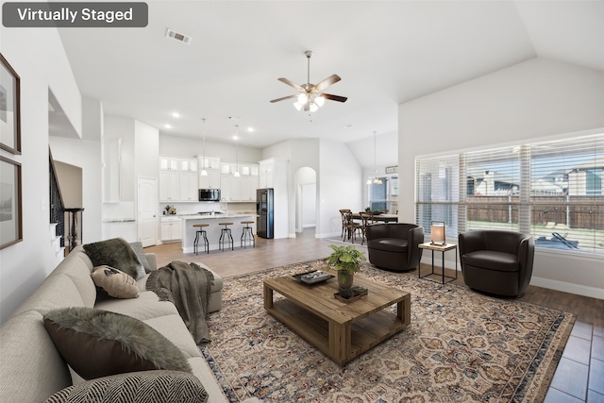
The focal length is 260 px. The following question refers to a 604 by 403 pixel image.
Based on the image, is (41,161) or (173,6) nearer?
(41,161)

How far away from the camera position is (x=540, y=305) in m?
3.05

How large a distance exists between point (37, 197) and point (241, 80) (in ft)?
10.7

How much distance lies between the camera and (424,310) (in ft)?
9.59

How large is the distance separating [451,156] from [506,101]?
3.57ft

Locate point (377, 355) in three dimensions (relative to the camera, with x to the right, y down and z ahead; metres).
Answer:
(0.62, 1.26, 2.13)

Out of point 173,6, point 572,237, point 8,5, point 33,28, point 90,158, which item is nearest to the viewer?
point 8,5

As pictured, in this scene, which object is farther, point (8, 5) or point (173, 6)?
point (173, 6)

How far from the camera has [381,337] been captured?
226 centimetres

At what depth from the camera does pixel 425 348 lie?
2.22 meters

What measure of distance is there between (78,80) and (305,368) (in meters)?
5.55

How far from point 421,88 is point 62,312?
17.5 feet

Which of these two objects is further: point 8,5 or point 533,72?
point 533,72

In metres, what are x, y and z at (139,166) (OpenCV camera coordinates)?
(-4.25, -0.91, 6.77)

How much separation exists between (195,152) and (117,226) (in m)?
3.49

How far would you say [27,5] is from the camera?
2.04 metres

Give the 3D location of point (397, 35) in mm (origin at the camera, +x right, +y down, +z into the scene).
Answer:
(1172, -2032, 3172)

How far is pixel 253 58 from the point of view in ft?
12.2

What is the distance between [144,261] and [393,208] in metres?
8.53

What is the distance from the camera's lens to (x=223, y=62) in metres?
3.83

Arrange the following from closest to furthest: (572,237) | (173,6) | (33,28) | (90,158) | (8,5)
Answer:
(8,5) → (33,28) → (173,6) → (572,237) → (90,158)

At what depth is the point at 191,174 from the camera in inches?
329

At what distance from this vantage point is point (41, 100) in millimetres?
2262
